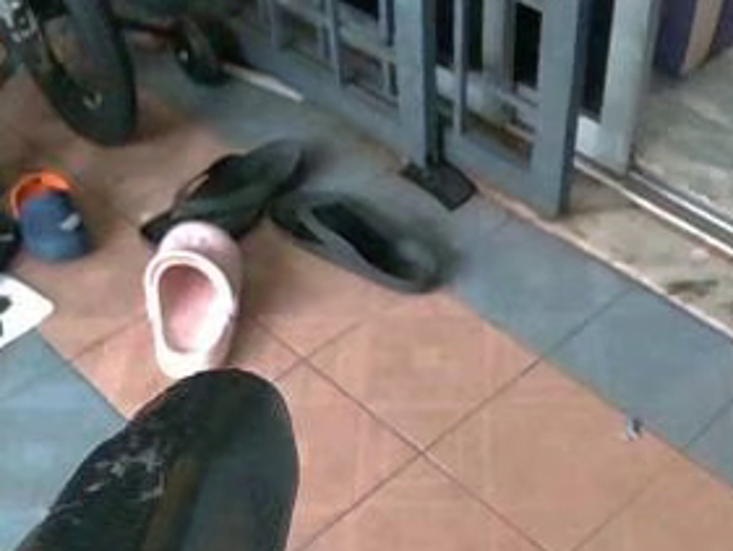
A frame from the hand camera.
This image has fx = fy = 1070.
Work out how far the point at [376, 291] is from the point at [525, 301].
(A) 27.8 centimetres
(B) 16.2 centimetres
(B)
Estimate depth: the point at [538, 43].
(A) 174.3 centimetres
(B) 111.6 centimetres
(B)
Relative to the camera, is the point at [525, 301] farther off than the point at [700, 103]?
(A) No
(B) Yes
(A)
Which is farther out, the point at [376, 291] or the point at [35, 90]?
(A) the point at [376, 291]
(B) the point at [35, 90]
(B)
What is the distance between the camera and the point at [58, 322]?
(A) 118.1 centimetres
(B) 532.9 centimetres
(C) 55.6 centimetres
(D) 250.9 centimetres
(A)
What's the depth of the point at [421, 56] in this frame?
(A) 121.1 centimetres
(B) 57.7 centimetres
(A)
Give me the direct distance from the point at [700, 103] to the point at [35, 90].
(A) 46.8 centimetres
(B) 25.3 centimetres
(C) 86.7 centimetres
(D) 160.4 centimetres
(C)
